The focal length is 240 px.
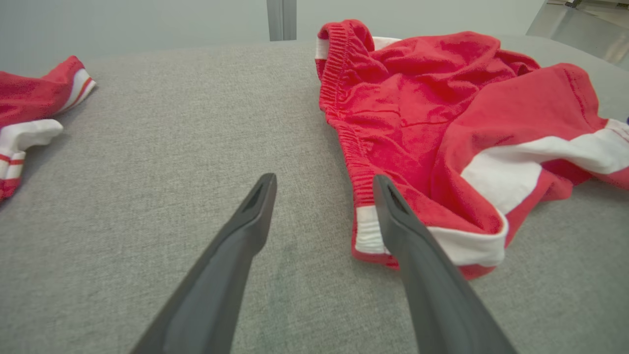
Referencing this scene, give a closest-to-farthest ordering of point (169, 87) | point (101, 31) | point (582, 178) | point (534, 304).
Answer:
point (534, 304), point (582, 178), point (169, 87), point (101, 31)

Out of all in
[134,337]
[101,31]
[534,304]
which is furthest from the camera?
[101,31]

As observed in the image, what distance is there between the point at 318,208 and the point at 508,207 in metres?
0.112

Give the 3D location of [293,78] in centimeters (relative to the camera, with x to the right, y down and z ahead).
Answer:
(-2.3, -9.7, 25.3)

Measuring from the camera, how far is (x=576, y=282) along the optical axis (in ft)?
0.446

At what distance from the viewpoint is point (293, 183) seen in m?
0.163

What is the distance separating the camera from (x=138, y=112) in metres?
0.205

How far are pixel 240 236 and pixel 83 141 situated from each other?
193 millimetres

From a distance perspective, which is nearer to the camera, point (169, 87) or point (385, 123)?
point (385, 123)

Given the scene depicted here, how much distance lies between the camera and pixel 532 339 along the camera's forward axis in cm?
11.8

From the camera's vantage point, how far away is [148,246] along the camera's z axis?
13.1cm

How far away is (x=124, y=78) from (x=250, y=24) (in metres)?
0.450

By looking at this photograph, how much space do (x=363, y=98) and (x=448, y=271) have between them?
14.6 centimetres

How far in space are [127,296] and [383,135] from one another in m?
0.169

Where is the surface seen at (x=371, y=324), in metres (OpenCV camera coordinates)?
(0.028, 0.077, 0.117)

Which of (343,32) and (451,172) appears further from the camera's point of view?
(343,32)

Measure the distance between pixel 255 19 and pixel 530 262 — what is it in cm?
69.2

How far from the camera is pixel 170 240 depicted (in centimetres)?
13.4

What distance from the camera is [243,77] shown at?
251 mm

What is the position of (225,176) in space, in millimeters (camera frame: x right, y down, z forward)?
(-61, 5, 163)

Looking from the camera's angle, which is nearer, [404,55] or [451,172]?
[451,172]

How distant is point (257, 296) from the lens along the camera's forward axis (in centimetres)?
12.1

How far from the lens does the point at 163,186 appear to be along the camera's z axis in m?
0.156
